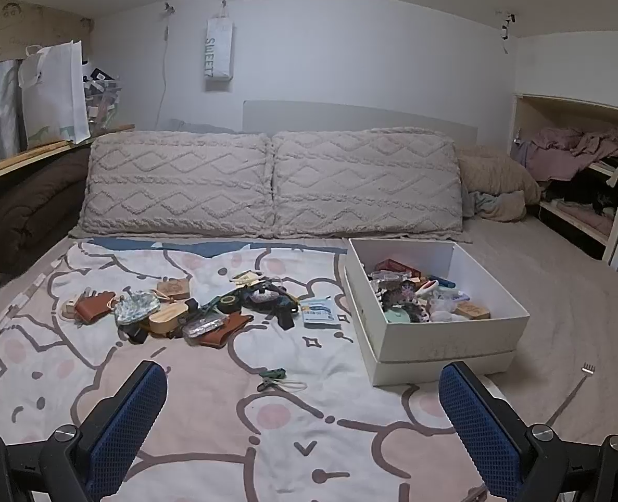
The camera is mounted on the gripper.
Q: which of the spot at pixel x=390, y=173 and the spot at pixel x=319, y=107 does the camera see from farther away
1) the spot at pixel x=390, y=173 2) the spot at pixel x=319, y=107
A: 2) the spot at pixel x=319, y=107
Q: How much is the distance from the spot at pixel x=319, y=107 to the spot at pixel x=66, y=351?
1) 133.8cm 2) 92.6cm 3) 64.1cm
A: 1) 133.8cm
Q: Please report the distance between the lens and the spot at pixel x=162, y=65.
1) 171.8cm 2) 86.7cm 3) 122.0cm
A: 3) 122.0cm
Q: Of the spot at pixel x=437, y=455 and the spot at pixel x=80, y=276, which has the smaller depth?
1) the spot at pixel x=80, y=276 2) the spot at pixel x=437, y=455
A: 2) the spot at pixel x=437, y=455
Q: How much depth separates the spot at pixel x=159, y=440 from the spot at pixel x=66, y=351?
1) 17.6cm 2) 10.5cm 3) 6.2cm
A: 2) 10.5cm
